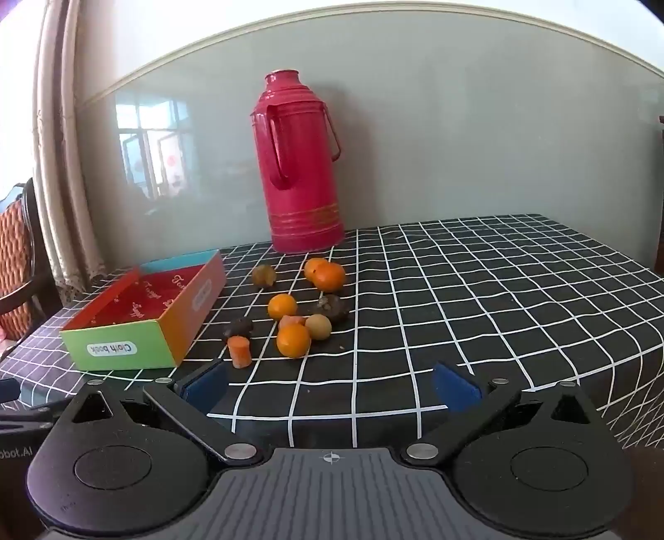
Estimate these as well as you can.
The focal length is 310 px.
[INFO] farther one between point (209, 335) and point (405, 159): Point (405, 159).
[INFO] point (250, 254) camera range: 24.4 inches.
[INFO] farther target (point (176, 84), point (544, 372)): Point (176, 84).
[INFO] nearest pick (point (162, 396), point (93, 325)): Point (162, 396).
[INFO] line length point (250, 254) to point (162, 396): 22.3 inches.
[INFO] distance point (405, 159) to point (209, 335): 21.1 inches.
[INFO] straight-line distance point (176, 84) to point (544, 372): 34.6 inches.
